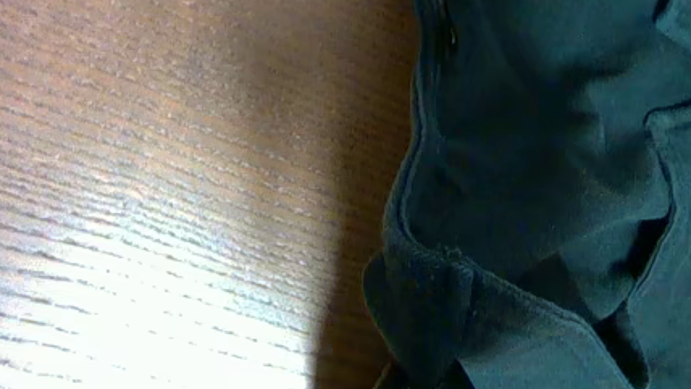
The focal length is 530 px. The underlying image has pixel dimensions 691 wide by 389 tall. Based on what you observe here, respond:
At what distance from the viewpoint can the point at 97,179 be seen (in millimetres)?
171

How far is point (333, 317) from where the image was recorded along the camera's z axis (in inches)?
7.34

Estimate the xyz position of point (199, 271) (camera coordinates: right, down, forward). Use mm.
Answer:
(-47, 25, 178)

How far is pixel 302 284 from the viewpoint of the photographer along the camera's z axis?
184 millimetres

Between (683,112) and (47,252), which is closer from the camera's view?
(47,252)

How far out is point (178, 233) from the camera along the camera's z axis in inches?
6.92

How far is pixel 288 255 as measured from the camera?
18.2 centimetres

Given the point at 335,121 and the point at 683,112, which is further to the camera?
the point at 683,112

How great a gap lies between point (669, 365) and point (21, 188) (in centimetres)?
25.0

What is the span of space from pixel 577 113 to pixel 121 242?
6.51 inches

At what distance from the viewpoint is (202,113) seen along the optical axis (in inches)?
6.83

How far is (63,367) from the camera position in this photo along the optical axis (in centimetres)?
17.4

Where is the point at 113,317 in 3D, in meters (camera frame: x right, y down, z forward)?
(-0.072, 0.039, 0.175)

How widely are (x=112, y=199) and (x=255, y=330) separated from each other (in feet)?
0.20

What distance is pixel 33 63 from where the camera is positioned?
0.17m

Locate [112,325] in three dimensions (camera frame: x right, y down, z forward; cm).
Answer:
(-7.3, 4.1, 17.5)

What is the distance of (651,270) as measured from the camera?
20.4cm

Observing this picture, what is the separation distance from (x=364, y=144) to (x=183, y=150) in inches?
2.28

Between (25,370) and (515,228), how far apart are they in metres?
0.17

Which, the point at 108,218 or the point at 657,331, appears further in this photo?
the point at 657,331
